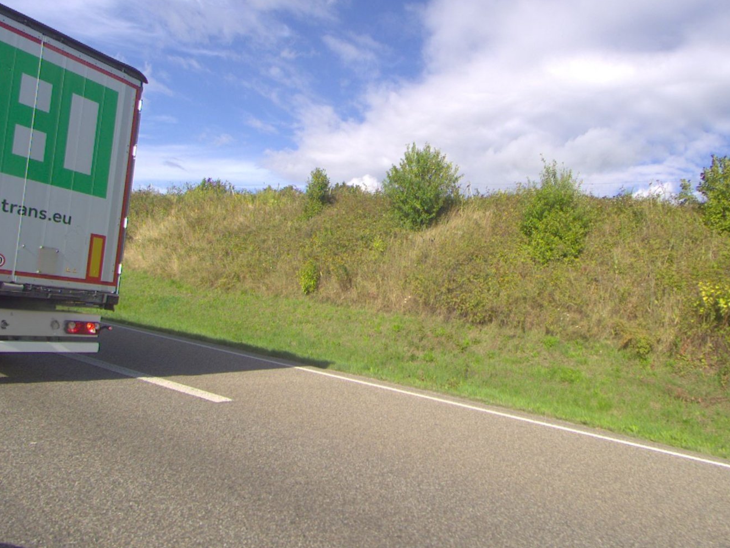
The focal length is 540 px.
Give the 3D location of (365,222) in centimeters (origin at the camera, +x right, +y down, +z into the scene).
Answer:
(6, -216, 2391)

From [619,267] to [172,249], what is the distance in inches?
776

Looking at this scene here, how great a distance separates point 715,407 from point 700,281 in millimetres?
4608

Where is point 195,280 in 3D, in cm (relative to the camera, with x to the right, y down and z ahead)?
(-717, 28, 2352)

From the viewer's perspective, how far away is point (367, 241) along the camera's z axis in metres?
22.6

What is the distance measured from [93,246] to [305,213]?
2002 centimetres

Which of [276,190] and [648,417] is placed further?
[276,190]

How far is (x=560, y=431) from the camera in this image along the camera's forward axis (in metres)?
7.82

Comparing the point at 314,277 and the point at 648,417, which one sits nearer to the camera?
the point at 648,417

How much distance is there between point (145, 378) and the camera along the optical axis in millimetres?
8029

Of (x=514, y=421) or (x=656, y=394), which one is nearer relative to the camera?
(x=514, y=421)

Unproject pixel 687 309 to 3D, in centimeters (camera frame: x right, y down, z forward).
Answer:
(822, 86, 1335)

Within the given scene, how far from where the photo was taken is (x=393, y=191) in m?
24.0

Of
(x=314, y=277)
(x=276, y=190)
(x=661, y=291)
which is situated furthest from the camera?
(x=276, y=190)

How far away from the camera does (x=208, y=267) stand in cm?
2358

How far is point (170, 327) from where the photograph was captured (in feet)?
54.4

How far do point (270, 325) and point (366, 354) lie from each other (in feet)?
14.6

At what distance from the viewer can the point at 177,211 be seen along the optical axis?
3355 cm

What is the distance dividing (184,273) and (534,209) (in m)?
14.9

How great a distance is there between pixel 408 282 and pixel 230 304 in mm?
7012

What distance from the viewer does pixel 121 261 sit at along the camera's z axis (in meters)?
7.37

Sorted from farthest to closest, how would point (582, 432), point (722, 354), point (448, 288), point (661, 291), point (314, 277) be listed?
point (314, 277) → point (448, 288) → point (661, 291) → point (722, 354) → point (582, 432)

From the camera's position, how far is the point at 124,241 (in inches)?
290
